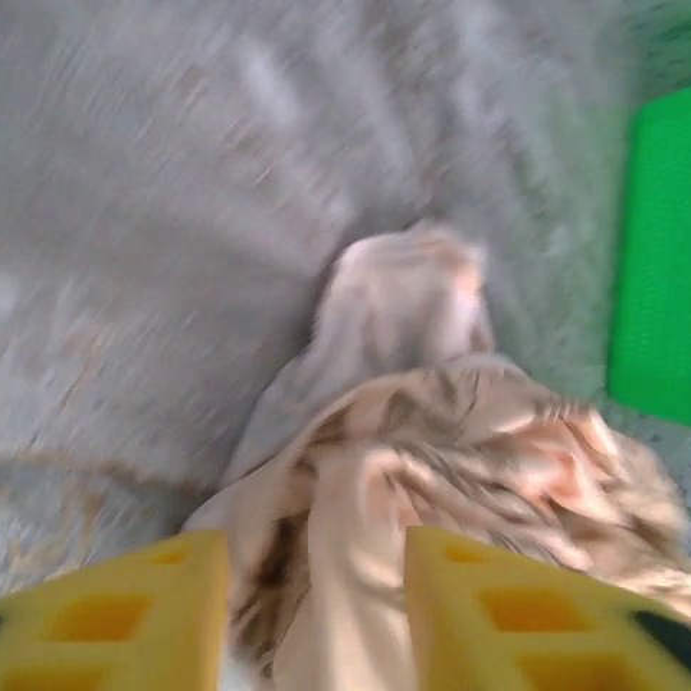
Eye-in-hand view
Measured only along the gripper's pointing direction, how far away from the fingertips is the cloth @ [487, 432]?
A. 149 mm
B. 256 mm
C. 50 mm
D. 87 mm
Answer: A. 149 mm
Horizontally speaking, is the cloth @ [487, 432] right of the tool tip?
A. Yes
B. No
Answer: A. Yes
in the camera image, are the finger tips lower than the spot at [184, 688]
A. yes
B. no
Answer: B. no
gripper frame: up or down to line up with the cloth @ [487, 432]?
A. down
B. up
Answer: A. down
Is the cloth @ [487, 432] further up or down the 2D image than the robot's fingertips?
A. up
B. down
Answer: A. up
